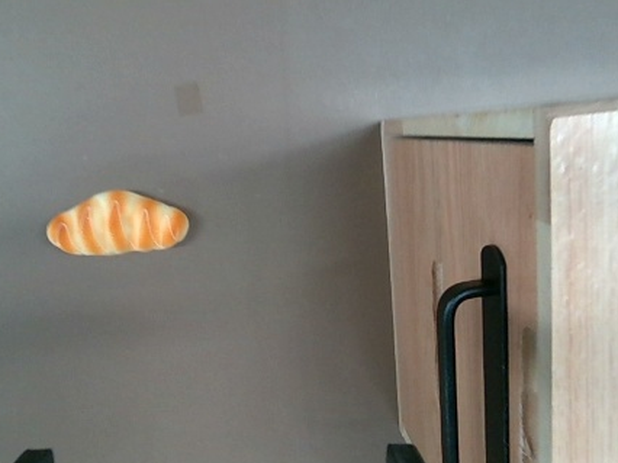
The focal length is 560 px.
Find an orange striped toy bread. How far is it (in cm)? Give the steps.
Location: (115, 222)
Opposite edges: (50, 222), (187, 222)
Apparent span = 187 - 50 = 137 px
Actual span ≈ 13.3 cm
Distance = focal length × actual span / apparent span = 560 × 13.3 / 137 = 54.4 cm
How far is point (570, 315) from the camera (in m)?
0.25
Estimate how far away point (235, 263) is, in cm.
58.2
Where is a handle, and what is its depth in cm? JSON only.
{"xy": [489, 288], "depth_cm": 31.5}
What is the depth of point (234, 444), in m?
0.62
